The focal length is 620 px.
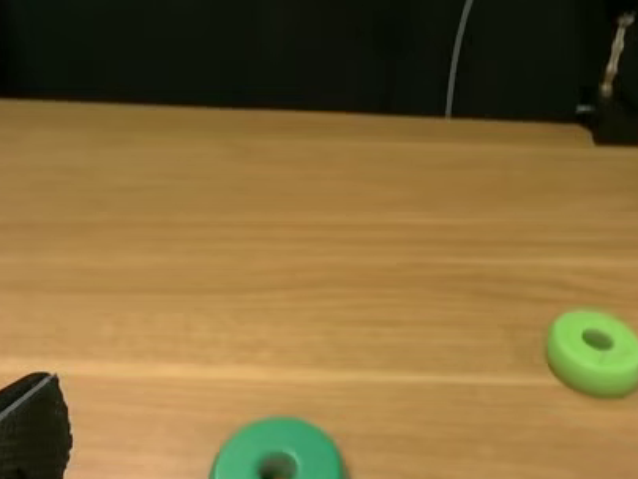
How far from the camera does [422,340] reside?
36.2 centimetres

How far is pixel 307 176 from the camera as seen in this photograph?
0.517m

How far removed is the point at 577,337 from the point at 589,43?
466mm

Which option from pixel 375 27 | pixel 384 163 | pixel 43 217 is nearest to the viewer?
pixel 43 217

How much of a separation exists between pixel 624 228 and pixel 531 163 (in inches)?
4.40

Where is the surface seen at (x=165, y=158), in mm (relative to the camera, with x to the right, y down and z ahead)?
(-133, -70, 537)

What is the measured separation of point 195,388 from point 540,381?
18.5 centimetres

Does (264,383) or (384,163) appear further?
(384,163)

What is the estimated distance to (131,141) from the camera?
0.561m

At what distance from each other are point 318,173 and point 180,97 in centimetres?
29.3

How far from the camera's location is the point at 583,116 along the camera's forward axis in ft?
1.989

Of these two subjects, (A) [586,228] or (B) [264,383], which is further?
(A) [586,228]

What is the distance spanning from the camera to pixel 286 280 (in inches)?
15.95

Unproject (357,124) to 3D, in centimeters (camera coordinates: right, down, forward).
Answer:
(3.9, -11.5, 60.9)

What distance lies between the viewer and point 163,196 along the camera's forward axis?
485mm

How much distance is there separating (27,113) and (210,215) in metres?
0.270

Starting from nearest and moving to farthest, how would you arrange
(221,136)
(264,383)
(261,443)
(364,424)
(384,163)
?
(261,443) → (364,424) → (264,383) → (384,163) → (221,136)

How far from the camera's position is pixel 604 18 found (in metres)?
0.658

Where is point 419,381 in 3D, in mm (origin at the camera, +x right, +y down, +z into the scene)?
(54, 76, 337)

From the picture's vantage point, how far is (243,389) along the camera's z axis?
0.330 m

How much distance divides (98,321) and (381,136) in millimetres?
321

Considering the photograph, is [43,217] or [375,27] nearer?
[43,217]

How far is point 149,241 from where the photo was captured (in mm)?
436
